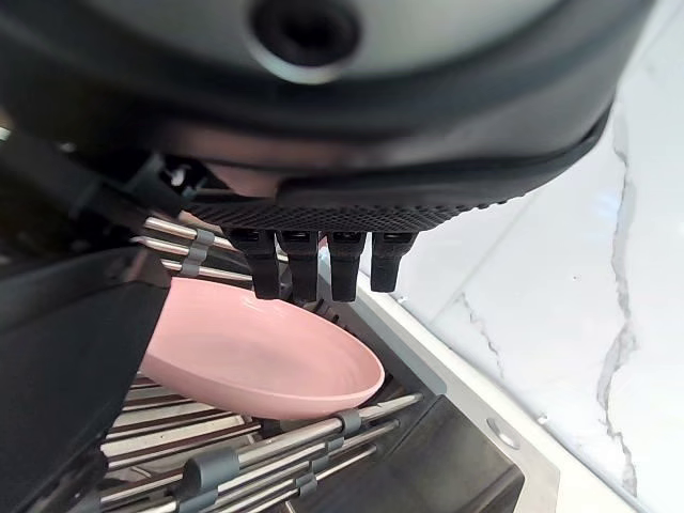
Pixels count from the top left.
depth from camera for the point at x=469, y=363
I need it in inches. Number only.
15.8
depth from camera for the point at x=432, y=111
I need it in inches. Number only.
2.0
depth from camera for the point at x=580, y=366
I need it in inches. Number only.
13.1
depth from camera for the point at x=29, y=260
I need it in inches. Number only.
1.9
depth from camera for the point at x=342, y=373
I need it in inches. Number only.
10.1
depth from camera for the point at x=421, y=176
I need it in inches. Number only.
2.5
